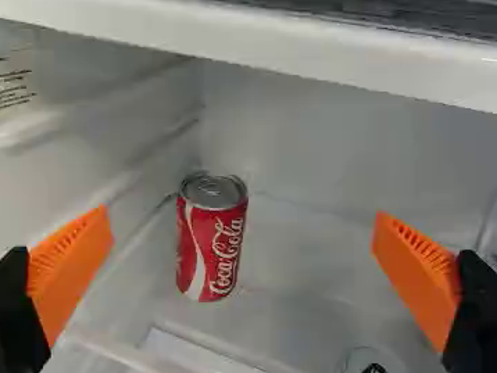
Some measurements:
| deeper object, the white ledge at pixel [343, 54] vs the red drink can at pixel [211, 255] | The red drink can |
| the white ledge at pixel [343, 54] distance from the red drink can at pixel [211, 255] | 8.2in |
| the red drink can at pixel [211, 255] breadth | 2.0in |
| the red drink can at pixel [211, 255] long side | 4.4in |
